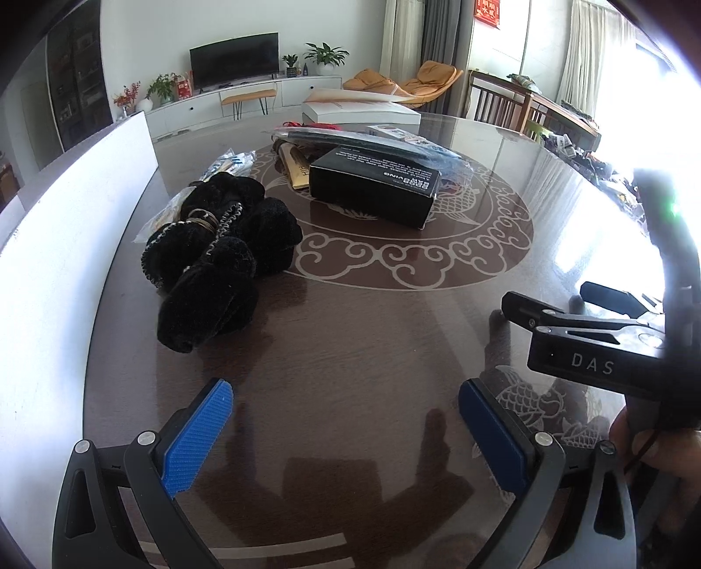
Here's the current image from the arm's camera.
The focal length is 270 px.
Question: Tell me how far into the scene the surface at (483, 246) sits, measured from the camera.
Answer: 20.6 centimeters.

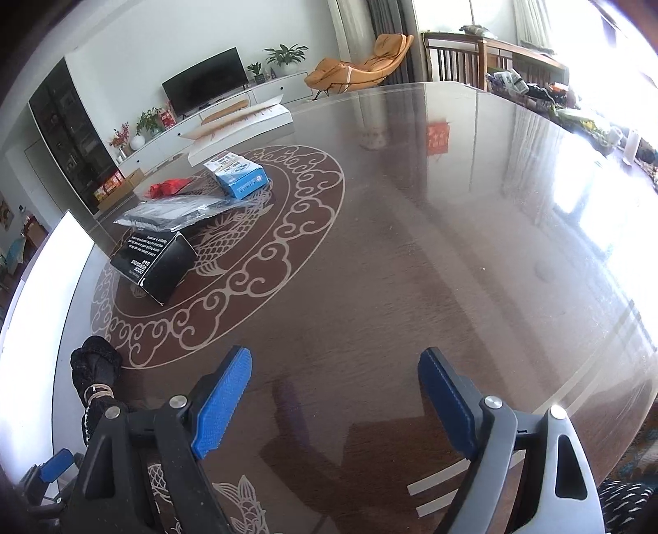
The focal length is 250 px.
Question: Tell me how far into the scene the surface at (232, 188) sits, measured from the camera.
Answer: 23.8 centimeters.

